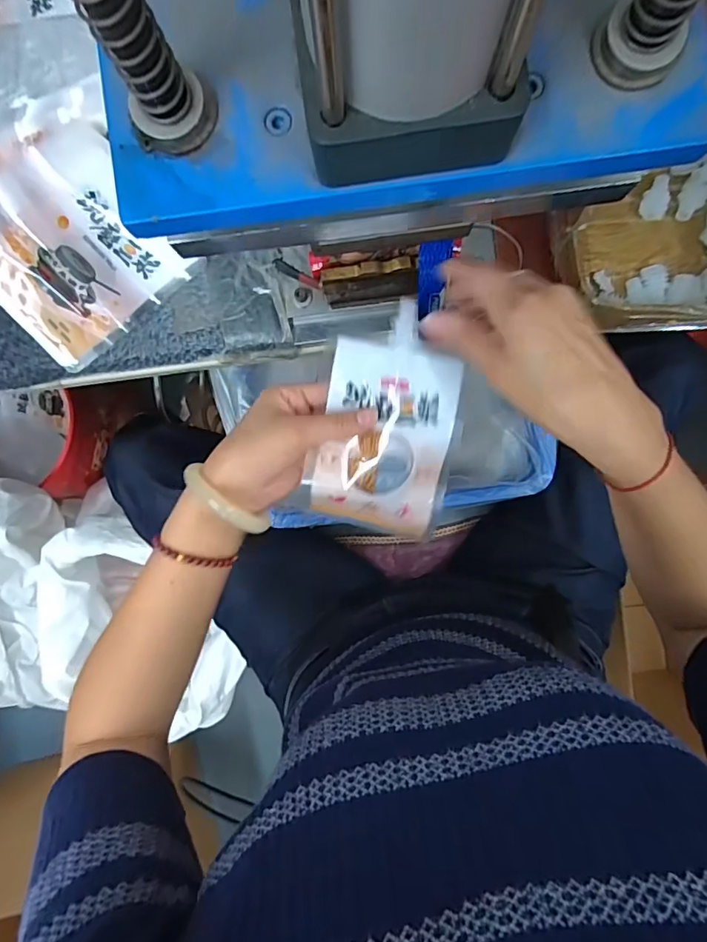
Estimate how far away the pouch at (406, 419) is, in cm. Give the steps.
Opposite edges: (412, 302), (354, 525)
True span: about 17.0 cm
Apparent span = sqrt((412 - 354)^2 + (525 - 302)^2) = 230 px
Focal length: about 490 px
Distance = focal length * true span / apparent span = 490 * 17.0 / 230 = 36.2 cm
